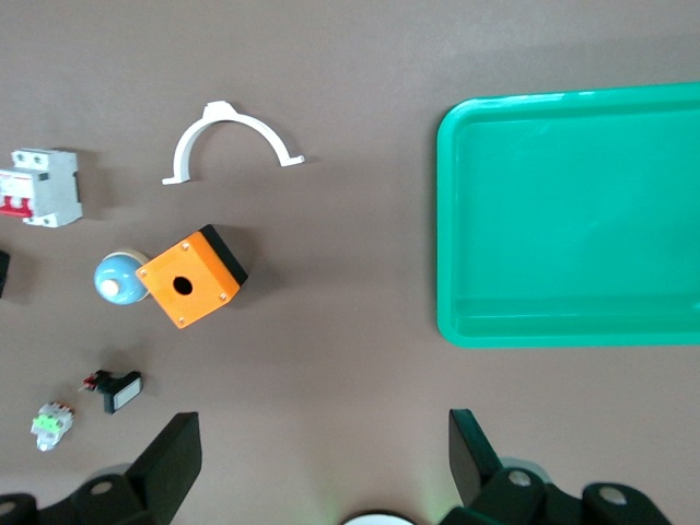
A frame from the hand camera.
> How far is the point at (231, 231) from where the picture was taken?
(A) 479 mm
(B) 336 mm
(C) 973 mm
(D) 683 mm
A
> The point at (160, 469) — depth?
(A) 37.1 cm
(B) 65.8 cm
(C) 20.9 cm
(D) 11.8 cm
D
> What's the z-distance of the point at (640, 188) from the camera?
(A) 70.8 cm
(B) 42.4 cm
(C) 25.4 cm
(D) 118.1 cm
B
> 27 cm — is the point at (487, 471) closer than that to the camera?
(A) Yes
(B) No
A
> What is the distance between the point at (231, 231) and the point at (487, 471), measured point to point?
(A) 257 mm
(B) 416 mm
B
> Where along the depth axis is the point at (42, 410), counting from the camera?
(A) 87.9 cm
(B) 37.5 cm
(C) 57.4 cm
C
